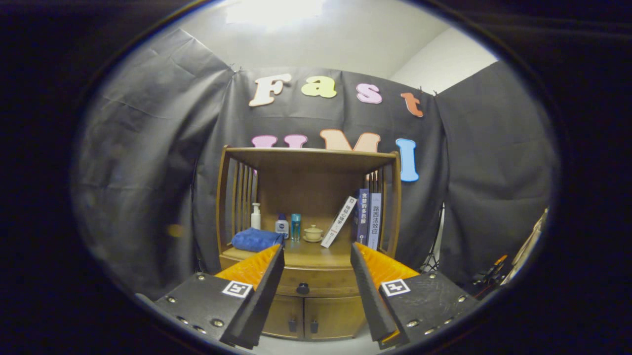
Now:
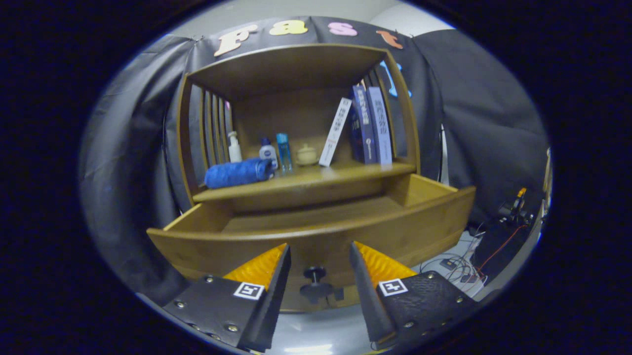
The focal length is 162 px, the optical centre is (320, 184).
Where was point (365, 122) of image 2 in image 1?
[362, 222]
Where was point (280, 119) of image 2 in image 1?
[298, 194]
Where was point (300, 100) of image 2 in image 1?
[318, 182]
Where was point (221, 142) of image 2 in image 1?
[247, 208]
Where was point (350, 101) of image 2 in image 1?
[355, 200]
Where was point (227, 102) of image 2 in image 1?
[255, 170]
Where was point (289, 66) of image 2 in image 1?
[312, 161]
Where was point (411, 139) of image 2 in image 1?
[391, 243]
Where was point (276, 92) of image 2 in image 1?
[299, 171]
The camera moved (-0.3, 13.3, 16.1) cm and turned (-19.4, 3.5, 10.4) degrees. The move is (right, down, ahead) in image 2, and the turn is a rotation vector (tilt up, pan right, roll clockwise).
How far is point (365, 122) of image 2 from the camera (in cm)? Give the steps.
Same point in image 1: (362, 222)
Lens distortion: too large to triangulate
Depth ≈ 40.7 cm
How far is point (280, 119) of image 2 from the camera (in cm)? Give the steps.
Same point in image 1: (298, 194)
Lens distortion: too large to triangulate
Depth ≈ 59.2 cm
